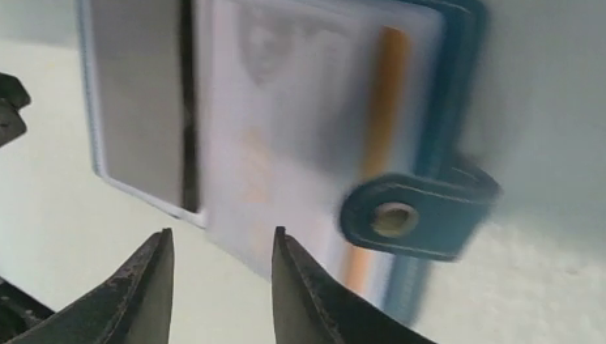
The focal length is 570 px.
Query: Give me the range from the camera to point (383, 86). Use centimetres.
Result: Roughly 14.5cm from the viewpoint.
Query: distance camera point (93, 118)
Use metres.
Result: 0.228m from the camera.
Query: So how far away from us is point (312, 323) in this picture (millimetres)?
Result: Point (312, 323) sits about 87mm away.
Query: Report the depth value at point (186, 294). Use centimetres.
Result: Somewhere near 25.3cm.
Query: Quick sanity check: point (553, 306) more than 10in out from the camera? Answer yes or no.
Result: no
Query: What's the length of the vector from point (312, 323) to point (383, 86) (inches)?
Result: About 3.0in, straight-line.
